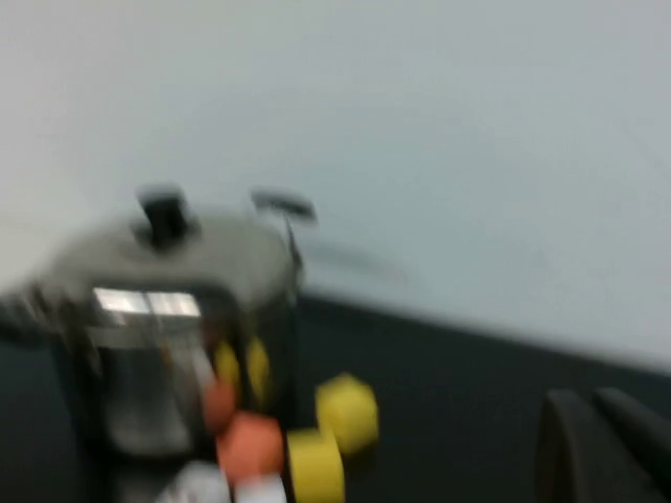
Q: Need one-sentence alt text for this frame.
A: Blurry view of a lidded steel pot on a dark surface, with small yellow, orange and white objects in front of it.
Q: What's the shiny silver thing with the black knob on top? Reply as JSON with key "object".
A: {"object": "lidded metal pot"}
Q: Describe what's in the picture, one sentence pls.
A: A shiny metal pot with a lid sits on a dark surface against a pale backdrop, with a few small colorful objects nearby, all out of focus.
Q: How far apart are the covered pot at <158, 347> and the surface at <51, 478> in real space, point to point, in mm?
A: About 124 mm
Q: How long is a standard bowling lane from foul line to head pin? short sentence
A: It's 60 feet, or about 18.3 m, from the foul line to the head pin.
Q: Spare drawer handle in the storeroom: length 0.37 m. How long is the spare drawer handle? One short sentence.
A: The spare drawer handle is 0.37 m long.
